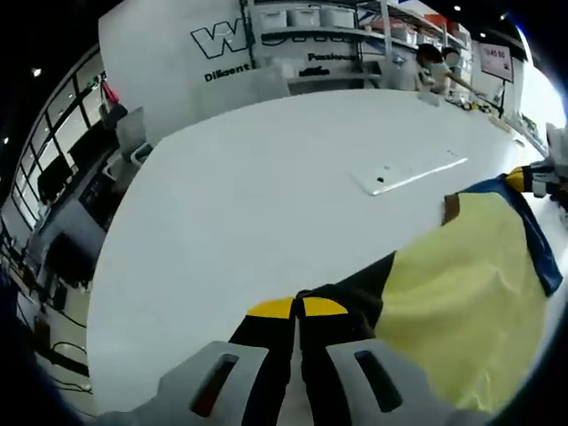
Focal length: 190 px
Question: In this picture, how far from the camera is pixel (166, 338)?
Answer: 12.3cm

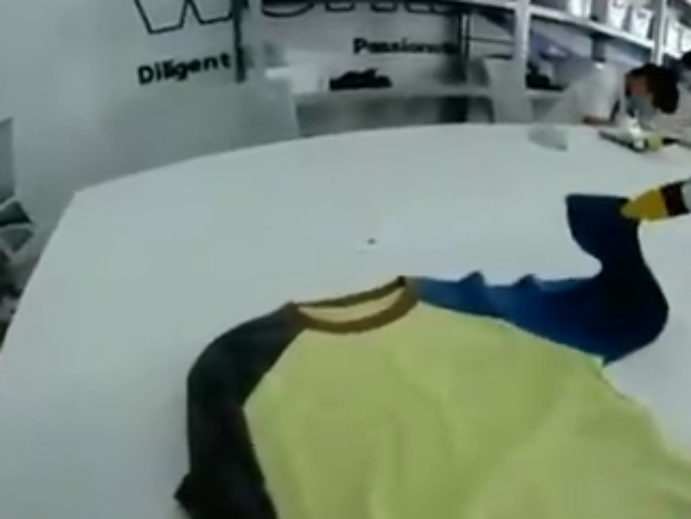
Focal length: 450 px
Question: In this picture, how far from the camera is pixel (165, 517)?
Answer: 26.9cm

